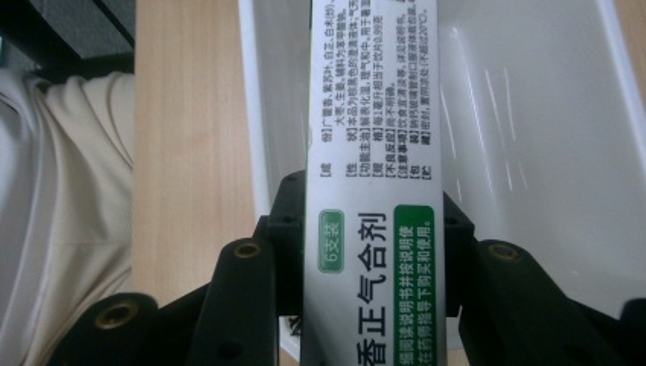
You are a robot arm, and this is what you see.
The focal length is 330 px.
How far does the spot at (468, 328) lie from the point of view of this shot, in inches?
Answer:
Roughly 2.8 in from the viewpoint.
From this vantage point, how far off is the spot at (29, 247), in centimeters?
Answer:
29.7 cm, roughly.
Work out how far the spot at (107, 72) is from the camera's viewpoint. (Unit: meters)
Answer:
0.476 m, roughly.
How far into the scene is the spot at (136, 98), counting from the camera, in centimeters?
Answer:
Roughly 30.6 cm.
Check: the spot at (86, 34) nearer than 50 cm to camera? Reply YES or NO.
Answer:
NO
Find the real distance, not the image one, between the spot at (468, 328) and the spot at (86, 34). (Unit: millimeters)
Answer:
roughly 1365 mm
